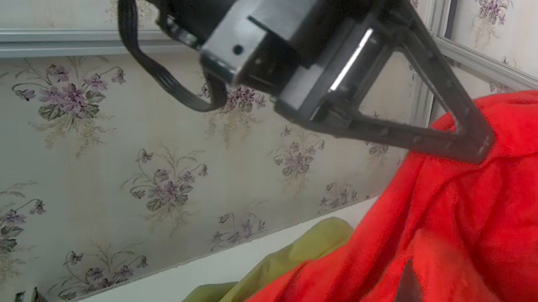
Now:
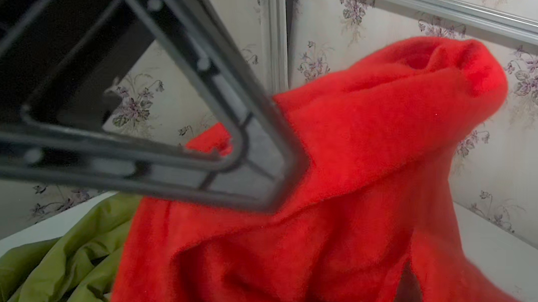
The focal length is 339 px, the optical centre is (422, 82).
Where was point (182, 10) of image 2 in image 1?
moved
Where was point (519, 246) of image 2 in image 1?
out of view
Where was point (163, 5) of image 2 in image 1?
moved
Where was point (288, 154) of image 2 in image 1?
moved
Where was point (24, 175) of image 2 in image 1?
moved
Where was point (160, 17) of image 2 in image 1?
moved
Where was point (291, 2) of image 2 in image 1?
hidden
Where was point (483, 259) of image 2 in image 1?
out of view
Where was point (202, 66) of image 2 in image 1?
moved
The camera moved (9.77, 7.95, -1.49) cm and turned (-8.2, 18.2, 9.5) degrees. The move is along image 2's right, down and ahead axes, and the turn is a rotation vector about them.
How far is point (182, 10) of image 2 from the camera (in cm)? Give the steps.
In image 1: it moved, so can't triangulate
Depth by eye: about 7.6 cm
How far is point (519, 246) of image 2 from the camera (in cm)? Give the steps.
In image 1: out of view, so can't triangulate
Depth by eye: about 65.4 cm
